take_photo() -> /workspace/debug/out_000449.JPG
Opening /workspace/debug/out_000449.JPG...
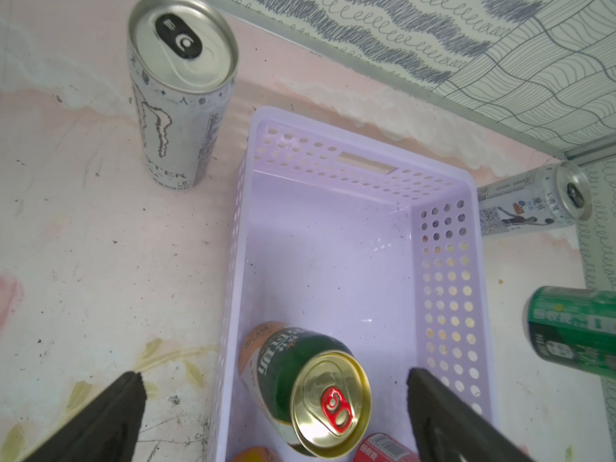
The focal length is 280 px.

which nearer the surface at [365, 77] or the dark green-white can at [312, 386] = dark green-white can at [312, 386]
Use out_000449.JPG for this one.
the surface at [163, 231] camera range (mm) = 241
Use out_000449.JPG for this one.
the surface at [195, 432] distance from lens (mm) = 225
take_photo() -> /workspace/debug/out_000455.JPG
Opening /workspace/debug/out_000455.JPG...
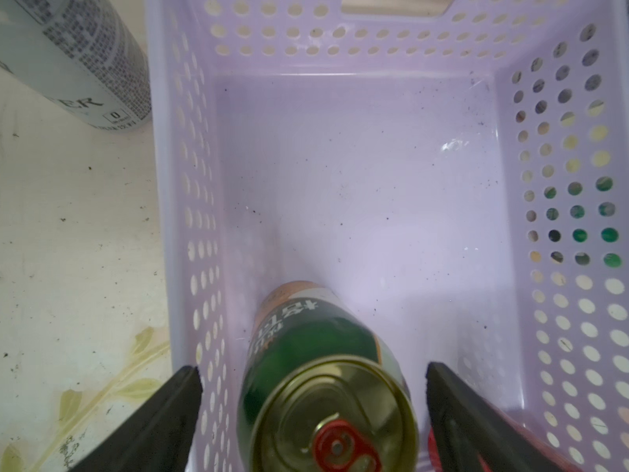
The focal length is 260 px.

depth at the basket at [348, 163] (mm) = 205
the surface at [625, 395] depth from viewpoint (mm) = 164
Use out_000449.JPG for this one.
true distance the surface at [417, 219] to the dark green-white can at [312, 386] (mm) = 271
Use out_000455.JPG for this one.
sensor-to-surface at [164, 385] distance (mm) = 84
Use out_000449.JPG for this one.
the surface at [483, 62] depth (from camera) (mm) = 436
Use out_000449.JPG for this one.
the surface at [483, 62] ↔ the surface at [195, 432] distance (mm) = 563
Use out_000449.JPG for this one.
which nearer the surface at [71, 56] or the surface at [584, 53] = surface at [71, 56]
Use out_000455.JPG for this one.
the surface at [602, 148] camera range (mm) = 162
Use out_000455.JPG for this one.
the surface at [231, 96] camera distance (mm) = 190
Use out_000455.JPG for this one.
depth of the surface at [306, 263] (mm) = 199
